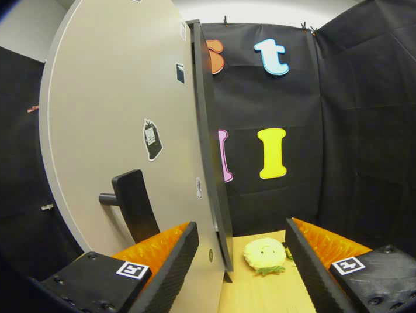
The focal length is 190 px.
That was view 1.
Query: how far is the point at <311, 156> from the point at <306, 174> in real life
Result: Around 13.8 cm.
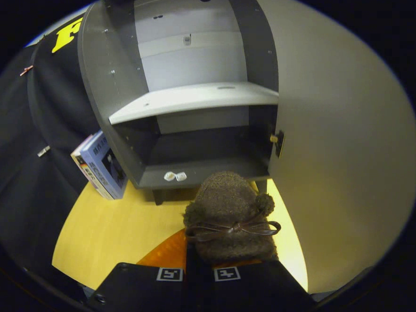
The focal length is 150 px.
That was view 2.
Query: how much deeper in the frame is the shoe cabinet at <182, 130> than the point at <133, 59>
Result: Around 24.2 cm.
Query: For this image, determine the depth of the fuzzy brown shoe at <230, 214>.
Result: Around 11.7 cm.
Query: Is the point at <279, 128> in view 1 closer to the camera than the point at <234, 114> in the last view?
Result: No.
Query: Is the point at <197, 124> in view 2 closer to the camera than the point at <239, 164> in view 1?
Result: Yes.
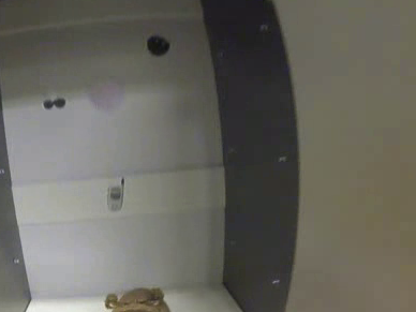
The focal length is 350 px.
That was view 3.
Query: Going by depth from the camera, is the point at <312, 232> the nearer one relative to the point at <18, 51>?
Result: Yes.
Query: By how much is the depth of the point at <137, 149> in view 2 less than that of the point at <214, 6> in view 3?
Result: 12.9 cm.
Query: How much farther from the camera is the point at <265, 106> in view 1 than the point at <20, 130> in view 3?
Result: 54.3 cm.
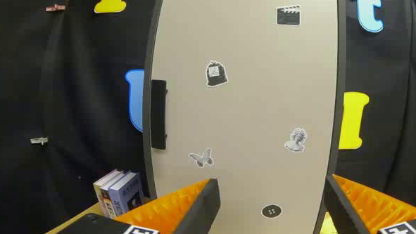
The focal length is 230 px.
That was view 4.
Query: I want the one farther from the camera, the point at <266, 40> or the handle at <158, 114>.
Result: The handle at <158, 114>.
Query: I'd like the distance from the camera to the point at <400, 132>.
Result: Around 90.0 cm.
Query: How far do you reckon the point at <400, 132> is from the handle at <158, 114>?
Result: Around 117.4 cm.
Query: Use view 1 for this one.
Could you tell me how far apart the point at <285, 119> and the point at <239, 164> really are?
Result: Around 40.9 cm.
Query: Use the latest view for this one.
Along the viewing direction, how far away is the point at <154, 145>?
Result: Around 46.8 cm.
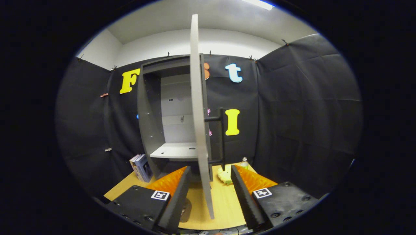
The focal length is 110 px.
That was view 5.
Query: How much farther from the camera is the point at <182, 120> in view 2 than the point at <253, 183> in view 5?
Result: 46.9 cm.
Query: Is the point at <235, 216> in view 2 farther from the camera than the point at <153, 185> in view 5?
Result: Yes.
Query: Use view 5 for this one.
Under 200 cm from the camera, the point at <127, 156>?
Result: Yes.
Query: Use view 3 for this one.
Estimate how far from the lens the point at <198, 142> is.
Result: Around 57.3 cm.
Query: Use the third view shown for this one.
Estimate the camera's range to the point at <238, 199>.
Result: Around 52.0 cm.
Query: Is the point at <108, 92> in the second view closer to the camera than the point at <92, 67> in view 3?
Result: Yes.
